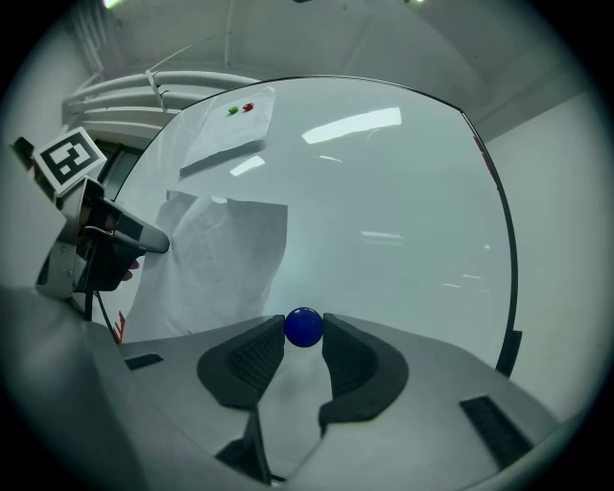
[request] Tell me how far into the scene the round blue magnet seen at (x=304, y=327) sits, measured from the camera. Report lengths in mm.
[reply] 96 mm
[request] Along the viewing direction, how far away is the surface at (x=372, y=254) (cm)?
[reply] 13.8 cm
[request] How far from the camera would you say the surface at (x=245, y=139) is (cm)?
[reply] 20.9 cm
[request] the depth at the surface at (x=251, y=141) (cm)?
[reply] 20.4 cm
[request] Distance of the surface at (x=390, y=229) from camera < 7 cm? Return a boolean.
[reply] False
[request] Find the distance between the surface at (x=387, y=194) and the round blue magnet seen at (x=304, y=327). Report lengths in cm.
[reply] 16.5 cm
